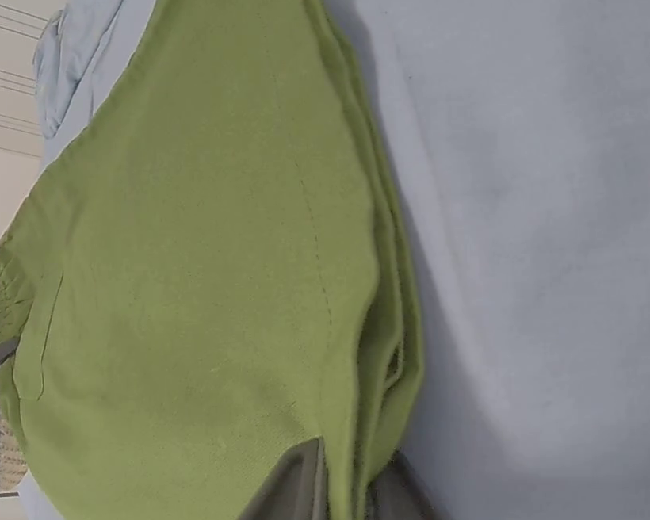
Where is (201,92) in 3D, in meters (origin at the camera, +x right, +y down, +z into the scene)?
(-0.047, -0.063, 0.146)

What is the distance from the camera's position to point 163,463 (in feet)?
0.476

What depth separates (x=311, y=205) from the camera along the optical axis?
0.102 meters

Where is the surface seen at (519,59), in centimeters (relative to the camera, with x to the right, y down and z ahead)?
(3.7, -3.8, 6.8)

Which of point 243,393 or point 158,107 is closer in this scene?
point 243,393

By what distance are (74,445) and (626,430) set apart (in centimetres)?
26.1

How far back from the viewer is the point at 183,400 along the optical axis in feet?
0.457

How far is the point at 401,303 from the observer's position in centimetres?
8.2

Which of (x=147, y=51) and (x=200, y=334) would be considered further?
(x=147, y=51)

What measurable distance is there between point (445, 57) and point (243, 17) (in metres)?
0.082

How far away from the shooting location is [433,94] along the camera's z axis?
0.083 meters

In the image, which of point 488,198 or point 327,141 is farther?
point 327,141

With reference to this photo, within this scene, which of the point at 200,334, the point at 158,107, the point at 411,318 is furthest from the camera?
the point at 158,107

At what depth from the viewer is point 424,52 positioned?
86 millimetres

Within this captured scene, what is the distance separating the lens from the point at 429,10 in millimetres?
86

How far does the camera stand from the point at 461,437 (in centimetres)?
7.0

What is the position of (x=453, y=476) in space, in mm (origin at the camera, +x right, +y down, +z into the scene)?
(24, 40, 70)

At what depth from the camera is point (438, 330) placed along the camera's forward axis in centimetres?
7.7

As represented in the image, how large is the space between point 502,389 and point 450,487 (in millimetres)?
22

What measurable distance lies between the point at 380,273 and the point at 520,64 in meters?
0.050

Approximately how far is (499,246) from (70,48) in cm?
83.6

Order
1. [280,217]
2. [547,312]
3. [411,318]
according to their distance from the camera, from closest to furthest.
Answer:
[547,312]
[411,318]
[280,217]

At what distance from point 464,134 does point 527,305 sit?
3.5 cm
